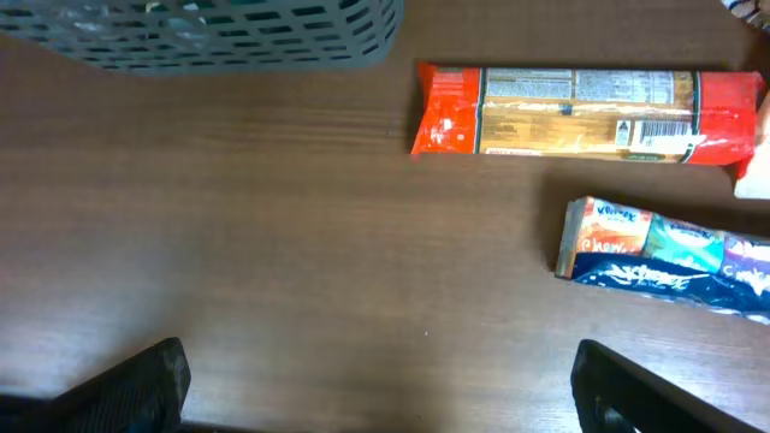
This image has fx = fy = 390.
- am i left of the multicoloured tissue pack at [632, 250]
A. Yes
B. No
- A
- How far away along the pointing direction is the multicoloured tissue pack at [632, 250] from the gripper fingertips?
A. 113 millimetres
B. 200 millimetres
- B
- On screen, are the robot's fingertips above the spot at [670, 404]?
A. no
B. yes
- B
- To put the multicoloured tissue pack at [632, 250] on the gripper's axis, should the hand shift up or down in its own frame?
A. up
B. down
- B
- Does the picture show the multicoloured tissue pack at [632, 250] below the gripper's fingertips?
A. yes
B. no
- B
